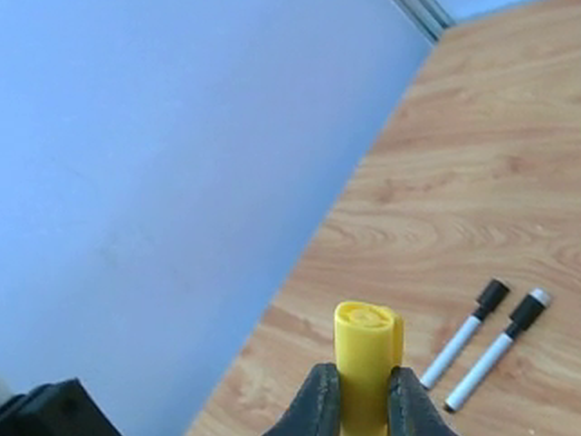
Checking: how far is the yellow cap @ <370, 353> from my camera right now (mm)?
Answer:
134
What's the depth to the surface at <80, 407> (mm)?
Answer:
251
how far away is the surface at <198, 28> from the camera in this shot
I need it in mm.
Answer:
860
Could you estimate how far the surface at <449, 293> is from the camera (mm)?
Answer:
585
Please compute the straight-line distance between the surface at <80, 407> and the yellow cap @ <370, 353>. I need it in mm.
Answer:
152
Determine whether the surface at <373, 355> is located at a distance greater than 61 mm from the camera.
Answer:
Yes
Do you think the surface at <420, 266> or the surface at <281, 170> is closer to the camera?
Answer:
surface at <420, 266>
What's the range from the camera to the surface at <315, 111> (mm)?
Answer:
927
